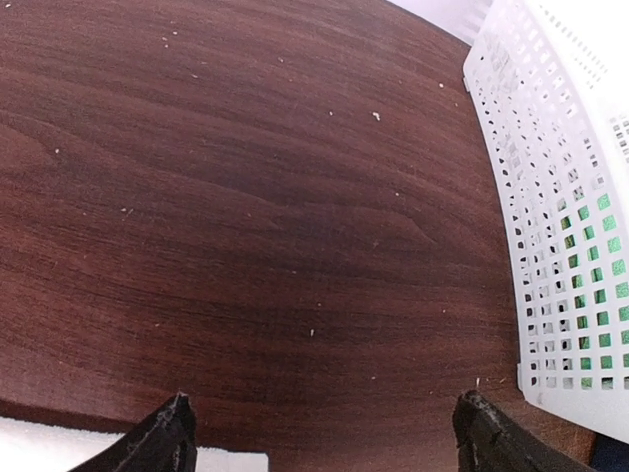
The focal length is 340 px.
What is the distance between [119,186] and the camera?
0.14 metres

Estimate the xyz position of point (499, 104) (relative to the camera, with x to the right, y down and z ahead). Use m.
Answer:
(0.131, -0.093, 0.204)

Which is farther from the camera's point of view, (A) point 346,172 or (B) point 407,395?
(A) point 346,172

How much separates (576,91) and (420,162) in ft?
0.35

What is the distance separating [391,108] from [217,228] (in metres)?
0.14

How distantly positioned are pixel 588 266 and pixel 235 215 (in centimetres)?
17.2

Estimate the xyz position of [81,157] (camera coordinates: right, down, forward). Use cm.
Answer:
(-11.0, -3.7, 13.1)

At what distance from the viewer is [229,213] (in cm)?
15.0

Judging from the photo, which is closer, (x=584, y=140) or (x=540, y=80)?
(x=584, y=140)

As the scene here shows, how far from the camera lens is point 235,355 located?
13.2cm

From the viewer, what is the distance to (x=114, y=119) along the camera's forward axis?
14.2 cm

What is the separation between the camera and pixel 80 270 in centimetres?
11.8

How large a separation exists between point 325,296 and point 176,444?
9.3cm

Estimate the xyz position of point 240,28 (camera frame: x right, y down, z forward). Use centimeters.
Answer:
(-4.8, -13.4, 18.8)

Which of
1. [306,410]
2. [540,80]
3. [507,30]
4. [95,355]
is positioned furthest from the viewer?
[507,30]

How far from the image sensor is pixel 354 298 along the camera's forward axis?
15.9cm

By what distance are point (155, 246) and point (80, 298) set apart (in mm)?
40

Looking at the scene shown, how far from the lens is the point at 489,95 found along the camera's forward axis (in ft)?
0.71

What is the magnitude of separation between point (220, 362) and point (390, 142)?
0.508 ft

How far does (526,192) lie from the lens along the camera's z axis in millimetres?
180

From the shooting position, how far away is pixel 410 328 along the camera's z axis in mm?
164

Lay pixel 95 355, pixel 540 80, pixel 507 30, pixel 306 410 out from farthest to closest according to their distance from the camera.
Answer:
pixel 507 30, pixel 540 80, pixel 306 410, pixel 95 355
